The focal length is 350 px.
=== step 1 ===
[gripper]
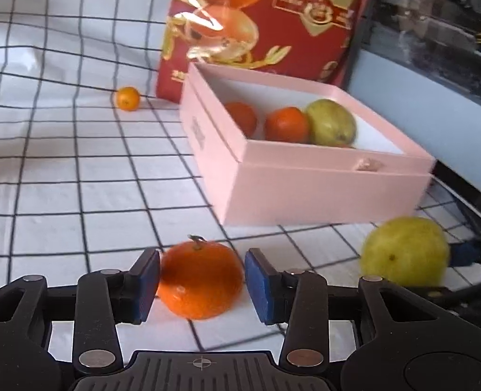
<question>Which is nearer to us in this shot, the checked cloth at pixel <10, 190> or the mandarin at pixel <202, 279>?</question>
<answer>mandarin</answer>
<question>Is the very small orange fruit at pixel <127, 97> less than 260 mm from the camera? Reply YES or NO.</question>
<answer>NO.</answer>
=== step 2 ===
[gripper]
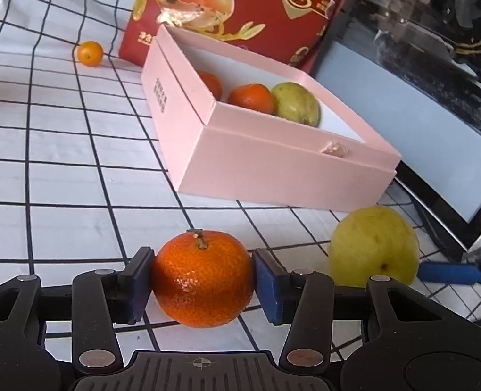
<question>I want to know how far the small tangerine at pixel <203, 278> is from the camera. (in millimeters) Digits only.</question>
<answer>126</answer>
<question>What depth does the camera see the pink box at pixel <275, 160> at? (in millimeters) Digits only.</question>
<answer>243</answer>
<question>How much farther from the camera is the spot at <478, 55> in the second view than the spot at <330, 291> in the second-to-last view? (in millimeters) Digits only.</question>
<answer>243</answer>
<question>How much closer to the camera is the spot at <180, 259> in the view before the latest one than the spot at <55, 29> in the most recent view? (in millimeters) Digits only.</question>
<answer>186</answer>
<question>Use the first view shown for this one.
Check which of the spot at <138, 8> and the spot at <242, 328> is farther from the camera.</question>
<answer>spot at <138, 8></answer>
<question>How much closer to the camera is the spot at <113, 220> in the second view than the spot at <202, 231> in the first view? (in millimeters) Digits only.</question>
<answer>59</answer>
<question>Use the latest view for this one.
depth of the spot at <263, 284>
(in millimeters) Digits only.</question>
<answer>122</answer>
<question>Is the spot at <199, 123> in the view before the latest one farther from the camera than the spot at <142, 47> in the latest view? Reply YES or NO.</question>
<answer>NO.</answer>
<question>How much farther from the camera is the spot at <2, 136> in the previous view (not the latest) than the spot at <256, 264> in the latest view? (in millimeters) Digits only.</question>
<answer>142</answer>
